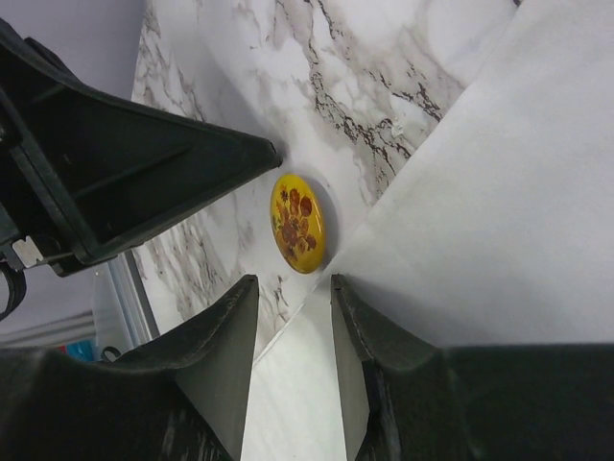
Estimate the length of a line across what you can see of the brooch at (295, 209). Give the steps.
Real span ~ 4.2 cm
Endpoints: (292, 174), (302, 273)
Span in the image = sqrt((302 - 292)**2 + (273 - 174)**2) = 100 px
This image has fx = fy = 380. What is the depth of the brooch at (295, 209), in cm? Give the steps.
Distance = focal length * real span / span in the image = 380 * 4.2 / 100 = 16.0 cm
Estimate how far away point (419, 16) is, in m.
0.112
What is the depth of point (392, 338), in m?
0.083
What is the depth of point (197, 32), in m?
0.224
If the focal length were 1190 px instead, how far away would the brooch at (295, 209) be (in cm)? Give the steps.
Distance = focal length * real span / span in the image = 1190 * 4.2 / 100 = 50.0 cm
